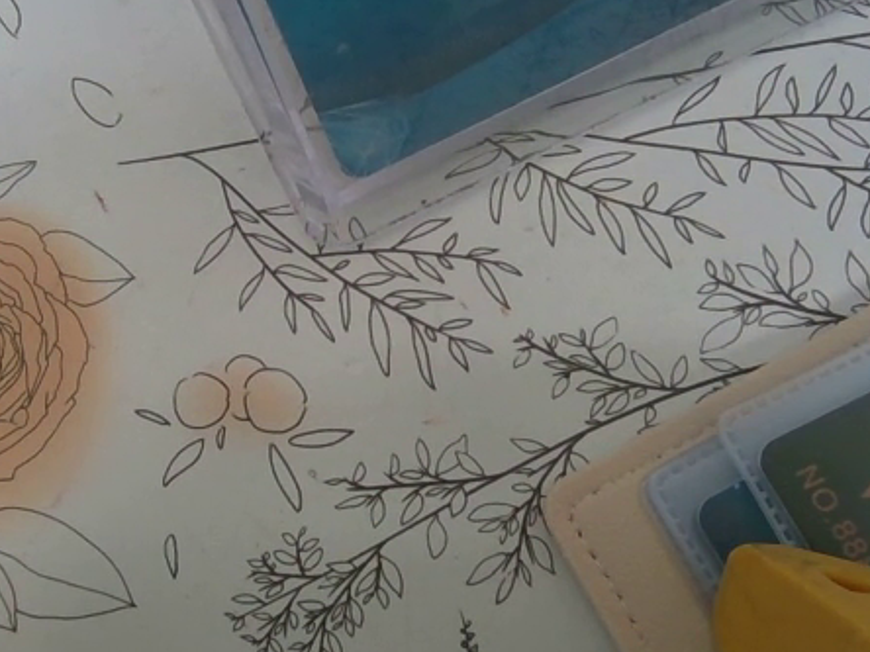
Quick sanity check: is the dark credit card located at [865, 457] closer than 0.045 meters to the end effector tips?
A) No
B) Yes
A) No
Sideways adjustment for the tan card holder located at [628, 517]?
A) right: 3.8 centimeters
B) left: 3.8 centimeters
A) right: 3.8 centimeters
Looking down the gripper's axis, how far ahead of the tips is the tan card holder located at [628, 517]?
1.1 centimeters.
